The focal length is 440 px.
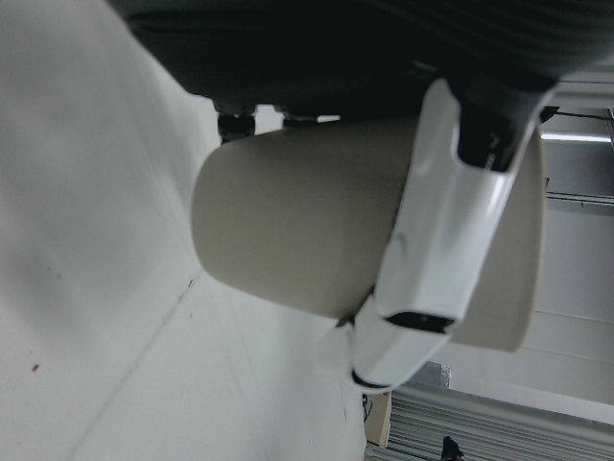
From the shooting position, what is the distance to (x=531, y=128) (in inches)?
2.88

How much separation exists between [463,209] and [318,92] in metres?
0.037

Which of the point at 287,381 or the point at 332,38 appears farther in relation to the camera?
the point at 287,381

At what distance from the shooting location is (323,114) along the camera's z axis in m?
0.110

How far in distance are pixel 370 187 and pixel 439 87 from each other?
0.036m

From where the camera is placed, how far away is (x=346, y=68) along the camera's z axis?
0.082 metres

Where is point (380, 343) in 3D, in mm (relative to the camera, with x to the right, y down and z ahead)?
(16, 25, 97)

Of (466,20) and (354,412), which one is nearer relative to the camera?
(466,20)

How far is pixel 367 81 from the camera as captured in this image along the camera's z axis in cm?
8.4

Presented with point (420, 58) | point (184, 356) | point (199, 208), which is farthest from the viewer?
point (184, 356)

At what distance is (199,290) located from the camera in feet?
1.108

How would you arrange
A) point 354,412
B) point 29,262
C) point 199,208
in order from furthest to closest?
point 354,412 → point 29,262 → point 199,208

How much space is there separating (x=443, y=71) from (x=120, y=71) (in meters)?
0.208

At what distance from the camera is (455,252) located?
0.264ft

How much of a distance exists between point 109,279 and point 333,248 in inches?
7.13

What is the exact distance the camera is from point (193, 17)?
0.249 ft

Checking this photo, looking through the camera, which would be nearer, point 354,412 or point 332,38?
point 332,38

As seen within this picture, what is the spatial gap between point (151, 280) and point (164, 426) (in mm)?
115

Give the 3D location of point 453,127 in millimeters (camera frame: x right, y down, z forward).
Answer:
(24, -17, 74)

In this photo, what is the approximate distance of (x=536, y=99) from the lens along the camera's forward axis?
2.68 inches

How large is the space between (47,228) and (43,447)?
110 millimetres

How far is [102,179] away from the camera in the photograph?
0.765 feet

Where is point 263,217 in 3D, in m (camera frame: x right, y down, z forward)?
(-0.012, -0.003, 0.122)
